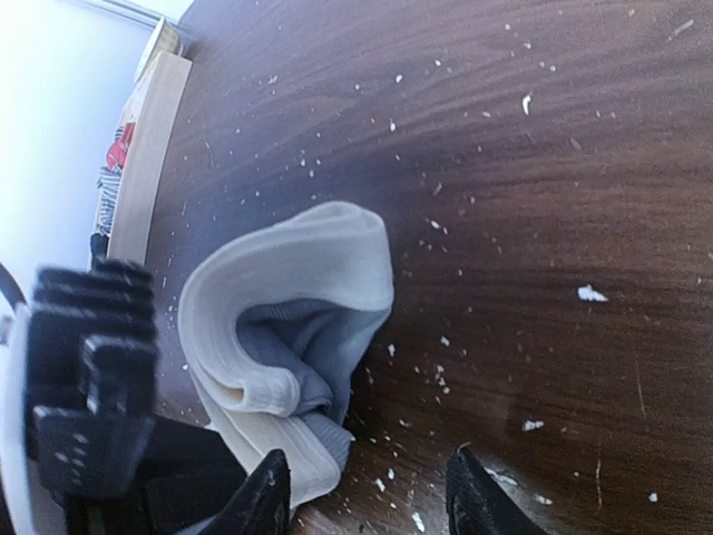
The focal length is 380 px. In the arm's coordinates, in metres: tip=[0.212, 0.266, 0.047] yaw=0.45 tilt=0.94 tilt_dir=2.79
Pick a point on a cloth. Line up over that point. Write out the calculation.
Cloth: pixel (283, 309)
Where the gripper would land: (448, 437)
Offset right in the picture ≈ -0.055 m
Offset up in the picture ≈ 0.048 m
Picture right, in the arm's axes = (cos(yaw), sin(yaw)) = (cos(0.45), sin(0.45)) = (0.900, 0.435)
Picture up, in the arm's axes = (-sin(yaw), cos(yaw)) = (-0.435, 0.900)
Move = offset right × picture right + offset up × picture up = -0.055 × (0.900, 0.435) + 0.048 × (-0.435, 0.900) = (-0.070, 0.019) m
New position = tip + move = (0.212, 0.266) + (-0.070, 0.019) = (0.142, 0.285) m
Length of the move = √((-0.070)² + 0.019²) = 0.073 m
Already lined up (within 0.02 m)? 0.073 ≥ 0.02, so no
